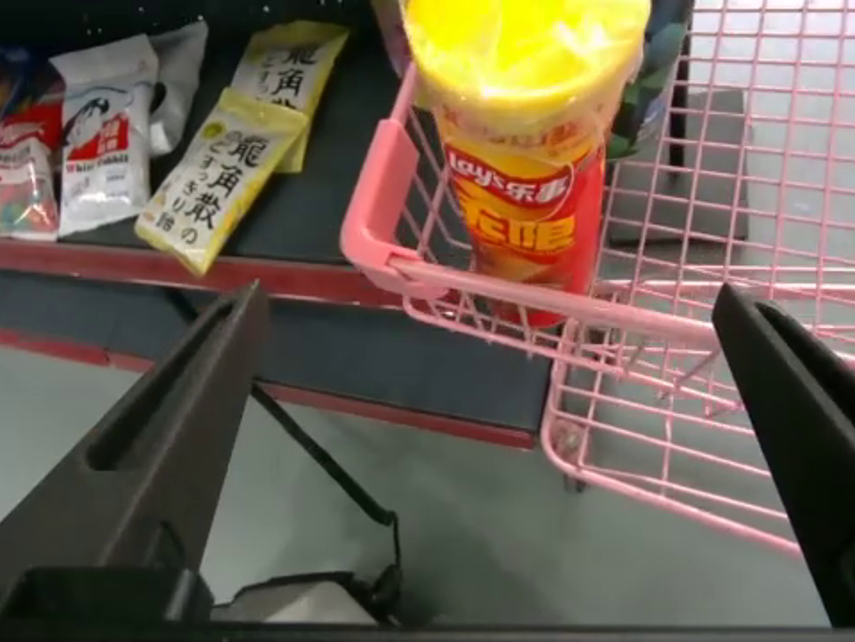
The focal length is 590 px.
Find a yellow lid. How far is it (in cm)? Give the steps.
Location: (519, 54)
Edge pixels: (414, 55), (638, 55)
Size in pixels = 638 - 414 = 224 px
Actual size ≈ 6.1 cm
Distance = focal length · actual size / size in pixels = 590 · 6.1 / 224 = 16.1 cm
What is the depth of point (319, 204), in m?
0.57
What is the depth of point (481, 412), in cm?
85.6
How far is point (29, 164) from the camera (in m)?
0.68
